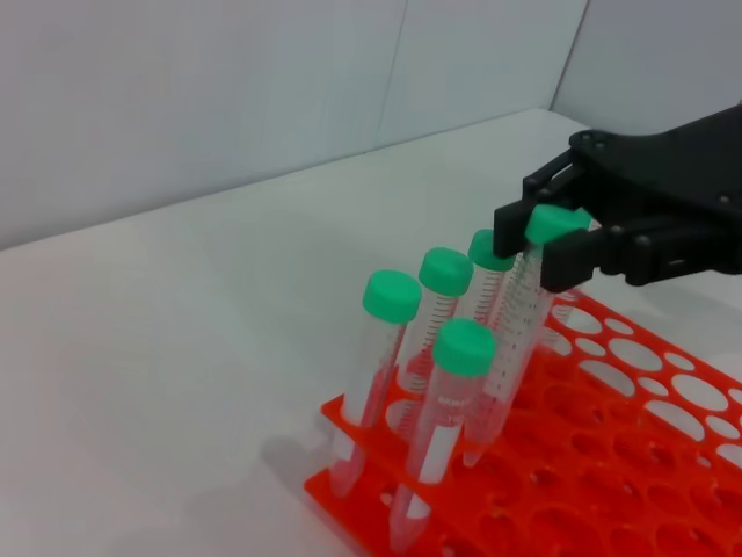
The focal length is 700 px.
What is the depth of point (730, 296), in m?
0.59
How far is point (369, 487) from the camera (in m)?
0.31
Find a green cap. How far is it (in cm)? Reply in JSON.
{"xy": [465, 347], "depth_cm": 23.3}
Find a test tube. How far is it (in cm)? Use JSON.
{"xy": [392, 295], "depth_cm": 25.1}
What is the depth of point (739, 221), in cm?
23.7
